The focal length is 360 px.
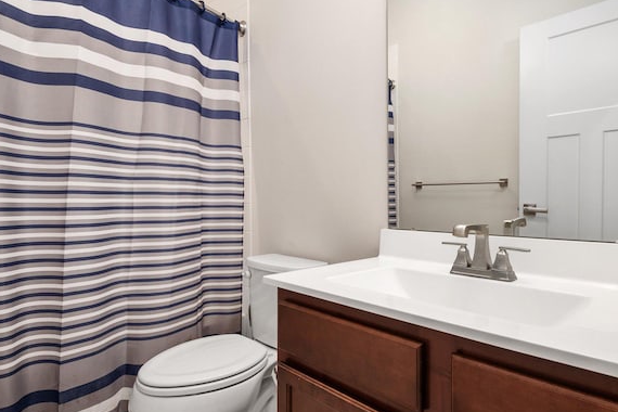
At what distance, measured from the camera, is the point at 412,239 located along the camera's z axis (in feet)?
3.92

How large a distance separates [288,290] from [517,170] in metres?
0.75

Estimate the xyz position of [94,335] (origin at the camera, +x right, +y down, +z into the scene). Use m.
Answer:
(-0.79, 0.48, 1.31)

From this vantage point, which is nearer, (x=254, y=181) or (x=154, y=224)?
(x=154, y=224)

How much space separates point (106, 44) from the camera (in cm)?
134

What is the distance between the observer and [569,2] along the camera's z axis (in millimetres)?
949

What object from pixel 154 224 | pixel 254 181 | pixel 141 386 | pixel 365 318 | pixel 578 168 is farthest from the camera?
pixel 254 181

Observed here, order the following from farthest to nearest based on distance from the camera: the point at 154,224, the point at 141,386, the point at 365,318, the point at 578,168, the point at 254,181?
the point at 254,181
the point at 154,224
the point at 141,386
the point at 578,168
the point at 365,318

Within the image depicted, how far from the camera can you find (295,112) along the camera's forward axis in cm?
163

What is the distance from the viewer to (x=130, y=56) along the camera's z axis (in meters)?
1.41

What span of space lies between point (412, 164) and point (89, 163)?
1169mm

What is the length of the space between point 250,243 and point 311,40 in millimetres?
1019

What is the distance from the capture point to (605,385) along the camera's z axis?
1.55 feet

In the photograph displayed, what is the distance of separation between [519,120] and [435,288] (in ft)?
1.79

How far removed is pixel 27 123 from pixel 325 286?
1136 millimetres

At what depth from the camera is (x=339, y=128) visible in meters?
1.45

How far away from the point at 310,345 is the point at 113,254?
93cm

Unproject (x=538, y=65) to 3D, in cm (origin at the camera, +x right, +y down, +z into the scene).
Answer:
(64, -39, 100)

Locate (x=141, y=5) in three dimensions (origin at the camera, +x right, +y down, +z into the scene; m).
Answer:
(-0.68, -0.81, 1.44)

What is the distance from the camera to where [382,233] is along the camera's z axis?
4.21ft

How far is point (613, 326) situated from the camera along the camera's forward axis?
618 millimetres

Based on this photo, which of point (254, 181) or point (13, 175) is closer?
point (13, 175)

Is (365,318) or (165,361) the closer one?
(365,318)
